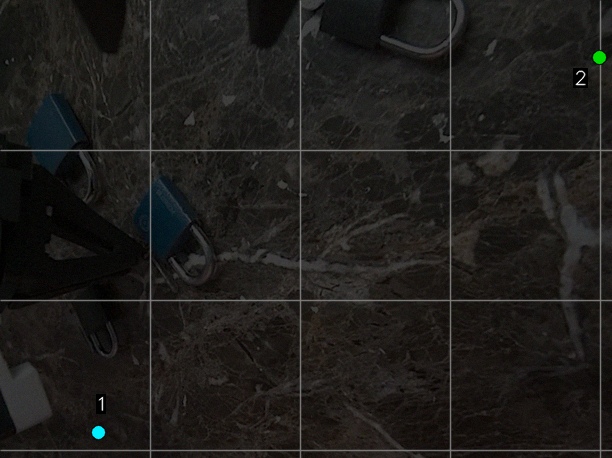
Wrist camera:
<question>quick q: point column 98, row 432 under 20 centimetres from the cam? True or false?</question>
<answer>False</answer>
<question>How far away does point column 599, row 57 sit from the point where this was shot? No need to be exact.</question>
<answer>22 centimetres from the camera.</answer>
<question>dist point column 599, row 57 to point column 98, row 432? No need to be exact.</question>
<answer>Just about 38 centimetres.</answer>
